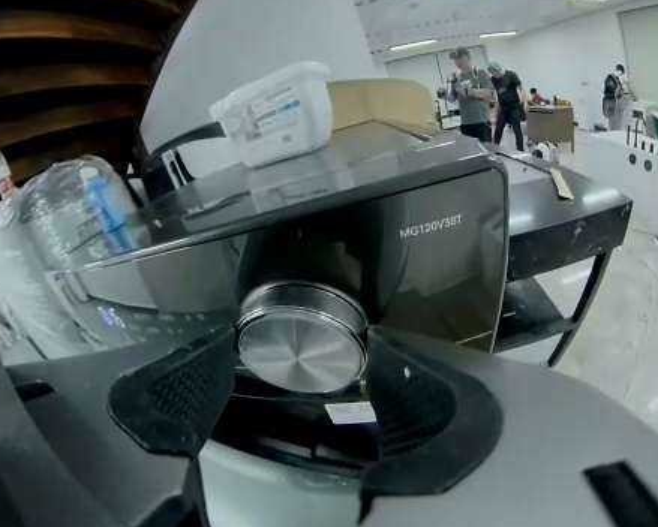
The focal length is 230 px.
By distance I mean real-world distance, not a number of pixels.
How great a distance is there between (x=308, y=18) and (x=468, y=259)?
1.680m

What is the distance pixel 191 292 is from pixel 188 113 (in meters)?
1.722

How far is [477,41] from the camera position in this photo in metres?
3.091

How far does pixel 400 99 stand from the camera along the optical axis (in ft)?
2.203

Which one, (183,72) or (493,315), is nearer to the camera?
(493,315)

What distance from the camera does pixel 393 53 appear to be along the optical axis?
3.633 meters

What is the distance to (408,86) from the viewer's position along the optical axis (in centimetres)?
67.6

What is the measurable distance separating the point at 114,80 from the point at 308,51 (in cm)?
124.0

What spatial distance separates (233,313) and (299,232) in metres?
0.060

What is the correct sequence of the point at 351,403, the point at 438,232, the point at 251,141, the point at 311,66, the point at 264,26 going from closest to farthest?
1. the point at 438,232
2. the point at 351,403
3. the point at 311,66
4. the point at 251,141
5. the point at 264,26

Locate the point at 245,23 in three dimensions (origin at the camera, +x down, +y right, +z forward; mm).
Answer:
(-1452, -473, 835)

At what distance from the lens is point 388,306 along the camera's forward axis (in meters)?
0.105

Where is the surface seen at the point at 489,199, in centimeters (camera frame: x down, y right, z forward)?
(-2.2, 6.4, 7.9)

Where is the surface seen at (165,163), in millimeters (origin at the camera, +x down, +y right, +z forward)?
(-484, -828, 889)

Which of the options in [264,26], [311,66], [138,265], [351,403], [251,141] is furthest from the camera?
[264,26]

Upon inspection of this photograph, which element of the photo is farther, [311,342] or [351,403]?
[351,403]

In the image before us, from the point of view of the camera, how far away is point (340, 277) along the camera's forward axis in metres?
0.098

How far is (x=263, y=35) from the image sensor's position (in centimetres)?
90.5

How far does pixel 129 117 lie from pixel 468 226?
2.027 metres

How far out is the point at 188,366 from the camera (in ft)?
0.207

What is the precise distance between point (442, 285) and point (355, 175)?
6.4 centimetres

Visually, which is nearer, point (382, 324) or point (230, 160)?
point (382, 324)

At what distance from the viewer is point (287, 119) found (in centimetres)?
21.4
